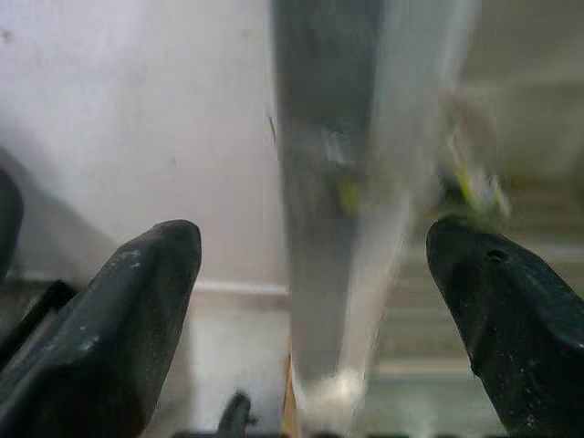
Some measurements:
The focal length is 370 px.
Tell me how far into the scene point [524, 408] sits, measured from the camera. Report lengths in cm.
The camera is 6.6 centimetres from point [524, 408].
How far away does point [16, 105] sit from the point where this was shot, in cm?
Looks like 57.3 centimetres.
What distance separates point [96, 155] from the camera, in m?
Somewhere near 0.632 metres.
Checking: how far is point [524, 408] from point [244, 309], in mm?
The distance is about 897 millimetres.
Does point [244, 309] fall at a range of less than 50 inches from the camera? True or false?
True
